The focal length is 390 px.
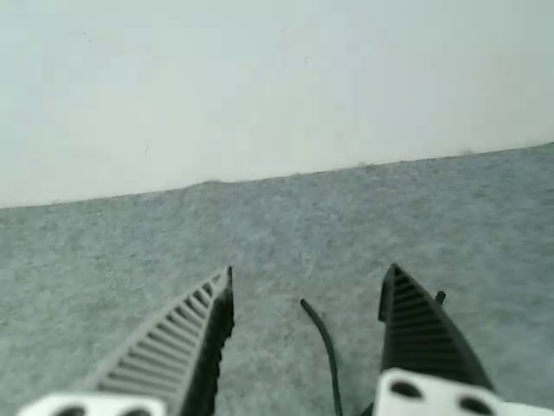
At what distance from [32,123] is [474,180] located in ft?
1.56

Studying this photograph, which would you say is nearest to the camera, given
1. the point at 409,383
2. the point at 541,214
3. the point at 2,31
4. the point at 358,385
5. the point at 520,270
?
the point at 409,383

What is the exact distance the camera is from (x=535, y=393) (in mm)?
212

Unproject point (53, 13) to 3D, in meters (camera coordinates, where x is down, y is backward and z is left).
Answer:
(-0.187, -0.373, 0.212)

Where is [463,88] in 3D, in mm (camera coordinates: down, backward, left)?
(-128, -418, -201)

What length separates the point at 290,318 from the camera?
0.914ft

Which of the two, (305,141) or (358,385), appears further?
(305,141)

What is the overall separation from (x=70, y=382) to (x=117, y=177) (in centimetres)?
26.3

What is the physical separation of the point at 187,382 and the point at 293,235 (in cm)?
28.8

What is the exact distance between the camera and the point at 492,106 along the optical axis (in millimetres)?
429

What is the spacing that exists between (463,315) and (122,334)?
239mm

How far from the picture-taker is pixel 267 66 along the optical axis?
1.324 ft

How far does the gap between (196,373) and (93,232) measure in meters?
0.37

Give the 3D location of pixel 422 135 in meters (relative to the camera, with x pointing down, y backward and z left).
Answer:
(-0.083, -0.445, -0.168)

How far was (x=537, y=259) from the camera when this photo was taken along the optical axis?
0.980 feet

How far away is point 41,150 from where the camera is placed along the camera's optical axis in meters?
0.45

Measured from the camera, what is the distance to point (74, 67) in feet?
1.31

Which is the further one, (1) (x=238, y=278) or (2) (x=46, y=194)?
(2) (x=46, y=194)

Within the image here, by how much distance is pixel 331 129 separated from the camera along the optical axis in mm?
439

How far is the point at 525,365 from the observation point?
8.92 inches

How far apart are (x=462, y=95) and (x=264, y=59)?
0.710ft

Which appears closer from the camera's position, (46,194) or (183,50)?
(183,50)

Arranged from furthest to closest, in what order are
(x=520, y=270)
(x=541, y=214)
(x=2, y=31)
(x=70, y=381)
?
(x=2, y=31), (x=541, y=214), (x=520, y=270), (x=70, y=381)
